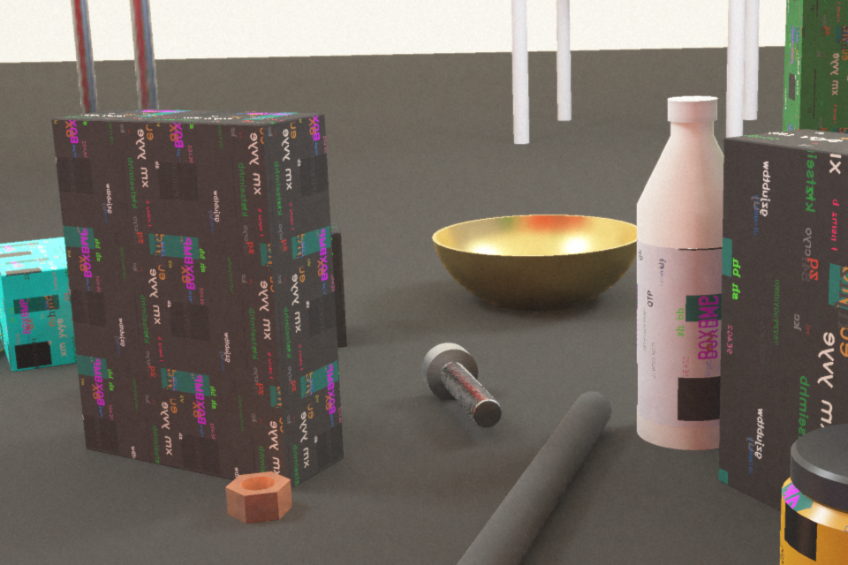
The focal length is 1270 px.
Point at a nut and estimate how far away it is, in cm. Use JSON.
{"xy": [259, 497], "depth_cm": 71.3}
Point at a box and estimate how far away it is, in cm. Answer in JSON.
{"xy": [203, 288], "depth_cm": 75.8}
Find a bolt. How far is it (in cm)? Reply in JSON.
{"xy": [458, 380], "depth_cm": 87.0}
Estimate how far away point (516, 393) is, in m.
0.92
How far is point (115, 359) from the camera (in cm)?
81.0
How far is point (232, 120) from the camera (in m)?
0.74
